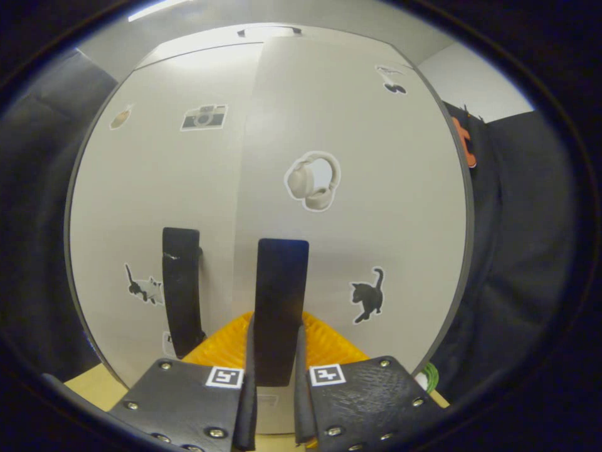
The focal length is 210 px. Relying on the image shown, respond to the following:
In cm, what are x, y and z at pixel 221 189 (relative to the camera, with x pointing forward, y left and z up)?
(15.2, 6.4, 3.5)

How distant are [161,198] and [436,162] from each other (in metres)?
0.30

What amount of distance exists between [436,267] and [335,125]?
0.19 m

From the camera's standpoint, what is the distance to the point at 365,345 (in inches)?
6.25

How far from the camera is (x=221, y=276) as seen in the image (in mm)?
151

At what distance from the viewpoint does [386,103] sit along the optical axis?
6.86 inches

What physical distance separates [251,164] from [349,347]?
15.9cm

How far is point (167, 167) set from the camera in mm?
151

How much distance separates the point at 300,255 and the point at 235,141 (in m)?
0.12

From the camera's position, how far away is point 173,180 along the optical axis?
151 millimetres

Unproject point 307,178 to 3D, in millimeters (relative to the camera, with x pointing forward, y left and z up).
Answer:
(156, -6, 43)

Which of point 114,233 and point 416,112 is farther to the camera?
point 416,112

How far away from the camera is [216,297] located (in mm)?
149

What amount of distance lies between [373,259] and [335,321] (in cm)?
6.9

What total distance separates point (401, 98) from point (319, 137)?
154 millimetres

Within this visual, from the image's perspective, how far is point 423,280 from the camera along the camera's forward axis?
16.9cm

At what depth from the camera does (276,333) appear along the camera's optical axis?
112mm

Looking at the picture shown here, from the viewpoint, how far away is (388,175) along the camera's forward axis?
16.7 centimetres

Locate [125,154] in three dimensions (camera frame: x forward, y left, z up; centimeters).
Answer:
(14.4, 18.8, 9.3)
